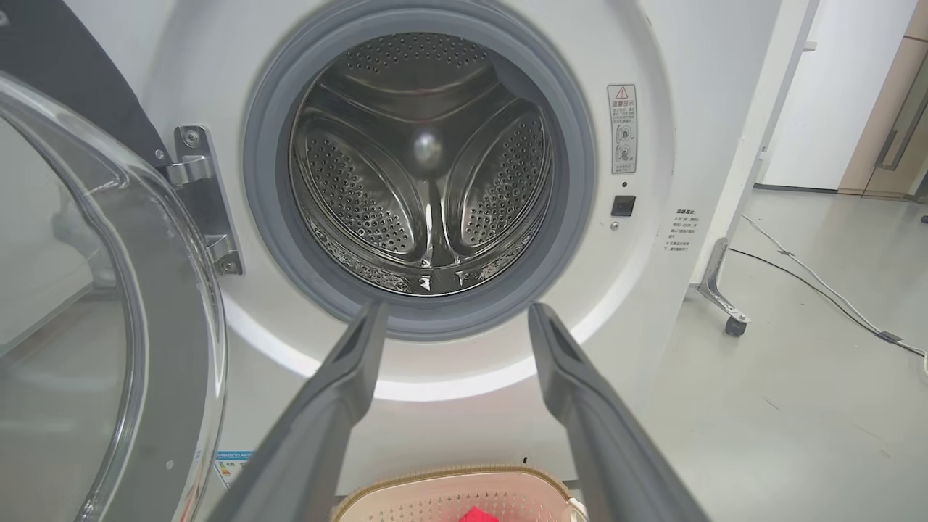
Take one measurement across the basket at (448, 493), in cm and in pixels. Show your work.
Physical size ≈ 24.1 cm
Edges: (352, 493), (569, 493)
Size in pixels = 569 - 352 = 217 px
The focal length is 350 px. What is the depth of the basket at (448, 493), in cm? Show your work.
Depth = focal length * physical size / size in pixels = 350 * 24.1 / 217 = 38.9 cm
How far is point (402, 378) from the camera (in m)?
0.42
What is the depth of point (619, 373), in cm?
42.3
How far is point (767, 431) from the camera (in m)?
0.66
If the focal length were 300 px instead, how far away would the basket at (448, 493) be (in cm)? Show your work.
Depth = focal length * physical size / size in pixels = 300 * 24.1 / 217 = 33.3 cm
